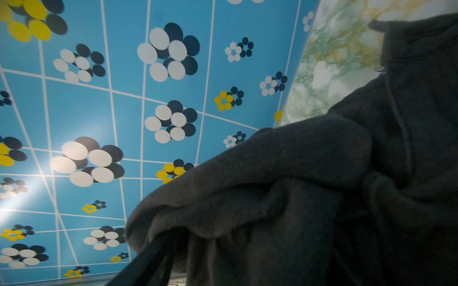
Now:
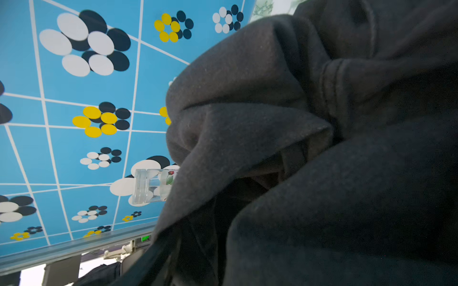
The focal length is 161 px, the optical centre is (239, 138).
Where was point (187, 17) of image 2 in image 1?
[239, 90]
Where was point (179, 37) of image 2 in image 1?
[233, 104]
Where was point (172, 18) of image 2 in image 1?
[227, 92]
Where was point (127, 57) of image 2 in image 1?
[193, 127]
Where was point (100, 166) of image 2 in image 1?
hidden
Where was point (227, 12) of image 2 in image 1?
[273, 78]
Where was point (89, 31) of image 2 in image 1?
[170, 115]
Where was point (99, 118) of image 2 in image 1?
[171, 173]
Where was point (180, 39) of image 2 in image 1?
[234, 106]
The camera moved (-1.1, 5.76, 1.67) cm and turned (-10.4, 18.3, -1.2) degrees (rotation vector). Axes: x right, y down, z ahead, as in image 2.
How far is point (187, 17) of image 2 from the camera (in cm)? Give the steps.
Match in image 1: (239, 90)
Lens distortion: small, but non-square pixels can throw off triangulation
Depth ≈ 35.0 cm
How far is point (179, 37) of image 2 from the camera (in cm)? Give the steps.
Match in image 1: (233, 104)
Lens distortion: small, but non-square pixels can throw off triangulation
Depth ≈ 36.3 cm
